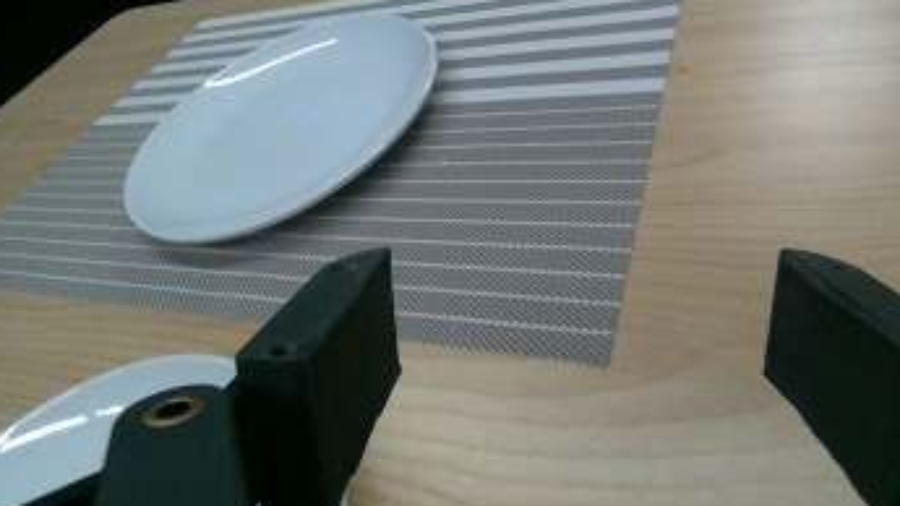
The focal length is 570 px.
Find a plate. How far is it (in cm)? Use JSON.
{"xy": [303, 110], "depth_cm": 37.0}
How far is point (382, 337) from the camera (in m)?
0.091
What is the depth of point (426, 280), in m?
0.248
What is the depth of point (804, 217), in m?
0.216
